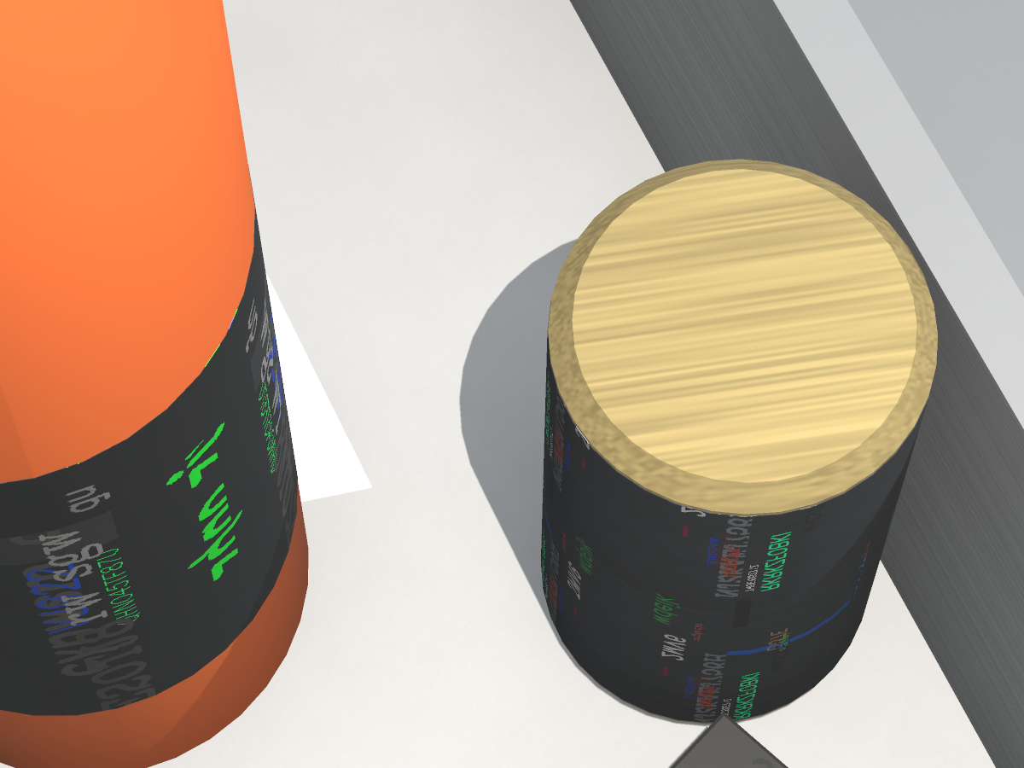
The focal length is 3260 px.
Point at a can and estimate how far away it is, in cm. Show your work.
Pixel: (727, 433)
Opposite edges: (546, 387), (900, 493)
Size in the image = √((900 − 546)² + (493 − 387)²) = 370 px
True size ≈ 6.6 cm
Depth = focal length × true size ÷ size in the image = 3260 × 6.6 ÷ 370 = 58.2 cm
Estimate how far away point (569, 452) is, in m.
0.56
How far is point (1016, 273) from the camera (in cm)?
68.4
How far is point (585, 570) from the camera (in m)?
0.60
